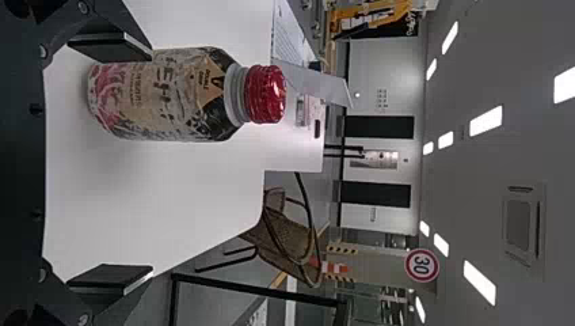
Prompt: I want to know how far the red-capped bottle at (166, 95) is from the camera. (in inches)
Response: 7.1 inches.

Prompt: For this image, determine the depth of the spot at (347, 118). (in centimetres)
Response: 867.4 centimetres.

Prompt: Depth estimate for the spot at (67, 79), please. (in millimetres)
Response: 193 millimetres.

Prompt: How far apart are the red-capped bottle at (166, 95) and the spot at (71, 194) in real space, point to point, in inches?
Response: 3.9 inches.

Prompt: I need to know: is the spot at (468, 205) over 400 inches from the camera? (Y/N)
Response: N.

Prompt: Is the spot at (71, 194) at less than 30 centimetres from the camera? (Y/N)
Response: Y.

